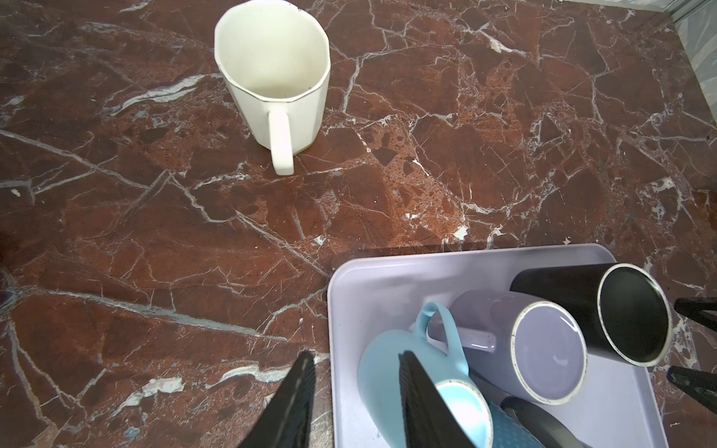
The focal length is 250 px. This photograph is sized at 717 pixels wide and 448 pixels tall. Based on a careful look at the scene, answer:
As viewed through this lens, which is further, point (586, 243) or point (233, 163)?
point (586, 243)

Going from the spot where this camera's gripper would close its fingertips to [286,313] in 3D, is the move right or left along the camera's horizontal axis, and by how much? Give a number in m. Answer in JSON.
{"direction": "left", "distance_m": 0.071}

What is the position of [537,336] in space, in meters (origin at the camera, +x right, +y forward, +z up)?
(0.149, 0.207, -0.087)

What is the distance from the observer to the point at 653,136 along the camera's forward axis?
0.416m

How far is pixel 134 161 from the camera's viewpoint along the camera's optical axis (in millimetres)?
256

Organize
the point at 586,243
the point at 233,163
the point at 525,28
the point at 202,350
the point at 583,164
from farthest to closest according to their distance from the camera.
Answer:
the point at 525,28, the point at 583,164, the point at 586,243, the point at 233,163, the point at 202,350

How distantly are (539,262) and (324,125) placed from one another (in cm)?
31.4

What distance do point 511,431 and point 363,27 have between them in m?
0.446

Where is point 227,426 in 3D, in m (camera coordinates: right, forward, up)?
(-0.116, 0.226, -0.171)

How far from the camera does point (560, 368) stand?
20.5 cm

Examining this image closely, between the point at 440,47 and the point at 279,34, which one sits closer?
the point at 279,34

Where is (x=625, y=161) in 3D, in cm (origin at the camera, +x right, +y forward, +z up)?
(41.9, 39.2, 9.0)

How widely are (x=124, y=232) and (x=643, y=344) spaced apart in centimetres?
47.7

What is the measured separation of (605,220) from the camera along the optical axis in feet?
1.180

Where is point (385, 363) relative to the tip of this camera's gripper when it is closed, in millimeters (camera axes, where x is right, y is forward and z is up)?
(25, 122, -62)

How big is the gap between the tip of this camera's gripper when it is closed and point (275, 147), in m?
0.148

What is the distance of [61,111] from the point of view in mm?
253

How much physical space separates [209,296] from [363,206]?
0.592 ft

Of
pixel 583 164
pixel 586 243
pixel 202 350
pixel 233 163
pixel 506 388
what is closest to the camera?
pixel 506 388

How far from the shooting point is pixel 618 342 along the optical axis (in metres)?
0.214

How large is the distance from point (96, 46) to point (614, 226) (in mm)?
684

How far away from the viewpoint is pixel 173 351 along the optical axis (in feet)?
0.754

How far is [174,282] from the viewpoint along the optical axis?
0.241m

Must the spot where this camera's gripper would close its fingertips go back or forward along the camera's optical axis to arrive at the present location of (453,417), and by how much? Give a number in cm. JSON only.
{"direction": "back", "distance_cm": 3.2}

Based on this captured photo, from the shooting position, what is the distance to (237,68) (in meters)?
0.214

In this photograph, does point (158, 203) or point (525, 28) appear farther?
point (525, 28)

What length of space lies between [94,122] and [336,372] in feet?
1.120
